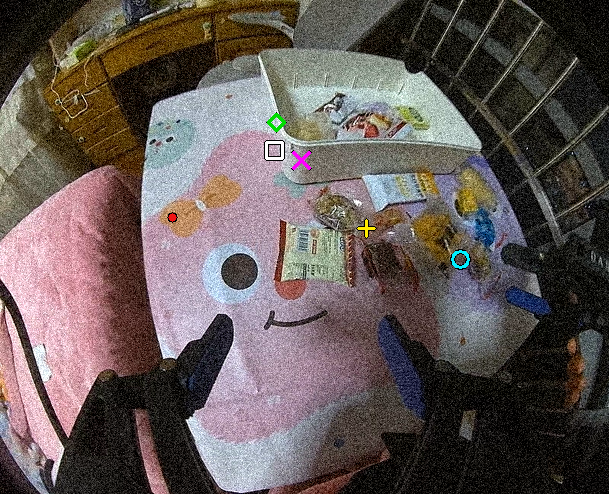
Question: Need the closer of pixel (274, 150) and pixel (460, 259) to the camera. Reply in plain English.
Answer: The nearer one is pixel (460, 259).

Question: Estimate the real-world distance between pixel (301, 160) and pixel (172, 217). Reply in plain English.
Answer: 0.173 m

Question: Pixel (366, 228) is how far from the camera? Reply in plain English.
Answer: I'd estimate 0.255 m.

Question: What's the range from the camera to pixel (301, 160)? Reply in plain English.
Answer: Depth: 0.236 m.

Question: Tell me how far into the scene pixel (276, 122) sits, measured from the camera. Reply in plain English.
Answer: Depth: 0.236 m.

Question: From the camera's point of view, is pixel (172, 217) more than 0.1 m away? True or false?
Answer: True

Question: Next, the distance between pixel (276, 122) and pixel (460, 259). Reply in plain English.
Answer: Straight line: 0.279 m.

